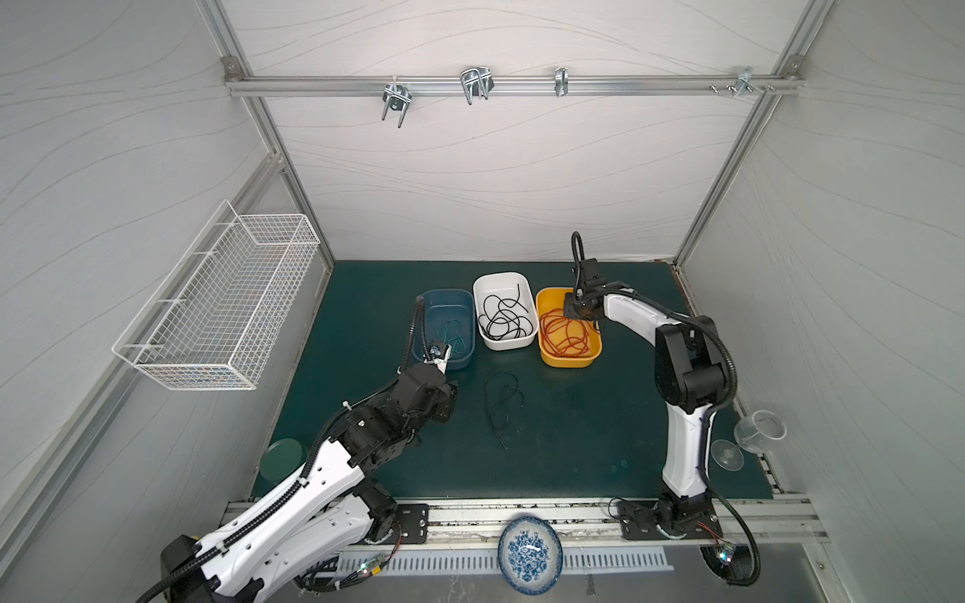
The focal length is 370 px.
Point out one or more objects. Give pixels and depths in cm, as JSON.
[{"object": "black cable", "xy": [490, 400], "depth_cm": 93.9}, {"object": "clear glass jar", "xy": [747, 433], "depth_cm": 73.2}, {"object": "wine glass", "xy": [726, 454], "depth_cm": 83.5}]
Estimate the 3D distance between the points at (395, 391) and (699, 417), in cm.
48.0
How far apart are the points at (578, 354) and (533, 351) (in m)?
0.124
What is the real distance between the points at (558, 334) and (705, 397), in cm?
48.1
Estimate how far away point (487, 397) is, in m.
0.945
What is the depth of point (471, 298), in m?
1.059
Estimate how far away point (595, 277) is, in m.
0.835
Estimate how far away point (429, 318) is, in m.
1.083
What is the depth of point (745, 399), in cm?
98.2
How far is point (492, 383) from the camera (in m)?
0.961
